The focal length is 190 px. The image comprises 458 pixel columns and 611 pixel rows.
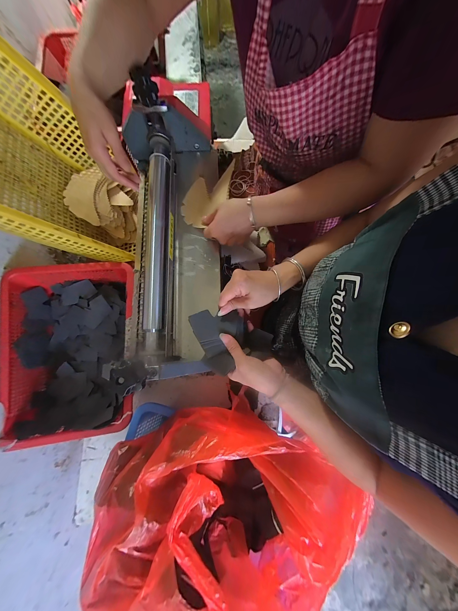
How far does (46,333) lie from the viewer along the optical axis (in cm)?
52.7

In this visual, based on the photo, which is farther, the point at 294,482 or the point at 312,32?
the point at 294,482

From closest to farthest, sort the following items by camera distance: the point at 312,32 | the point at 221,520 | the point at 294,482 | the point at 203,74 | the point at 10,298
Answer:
the point at 312,32 → the point at 294,482 → the point at 221,520 → the point at 10,298 → the point at 203,74

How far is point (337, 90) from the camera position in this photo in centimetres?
25.1

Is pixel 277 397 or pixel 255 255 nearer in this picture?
pixel 277 397

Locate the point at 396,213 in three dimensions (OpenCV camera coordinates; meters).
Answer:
(0.177, -0.097, 0.203)

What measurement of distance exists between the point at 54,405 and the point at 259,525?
0.534 m

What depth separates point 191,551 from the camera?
276 mm

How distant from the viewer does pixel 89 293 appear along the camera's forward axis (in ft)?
1.684

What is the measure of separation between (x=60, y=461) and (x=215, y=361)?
623 millimetres

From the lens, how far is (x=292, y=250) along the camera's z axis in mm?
645

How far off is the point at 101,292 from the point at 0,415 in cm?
33.6

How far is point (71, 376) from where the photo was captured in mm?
498

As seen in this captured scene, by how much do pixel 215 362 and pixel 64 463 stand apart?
0.633 m

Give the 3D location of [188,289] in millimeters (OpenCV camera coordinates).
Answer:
(-87, -33, 412)

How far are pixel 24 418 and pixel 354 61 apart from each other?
2.872ft

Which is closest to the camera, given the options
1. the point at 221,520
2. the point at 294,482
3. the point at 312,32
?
the point at 312,32

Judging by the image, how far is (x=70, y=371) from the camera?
0.502m

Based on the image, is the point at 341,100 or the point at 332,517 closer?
the point at 341,100

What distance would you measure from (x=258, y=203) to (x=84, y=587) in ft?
2.302

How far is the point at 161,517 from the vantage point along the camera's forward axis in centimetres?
29.4

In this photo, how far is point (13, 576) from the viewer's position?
41.7cm

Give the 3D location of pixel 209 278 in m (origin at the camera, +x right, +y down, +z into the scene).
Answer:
(-0.041, -0.059, 0.411)
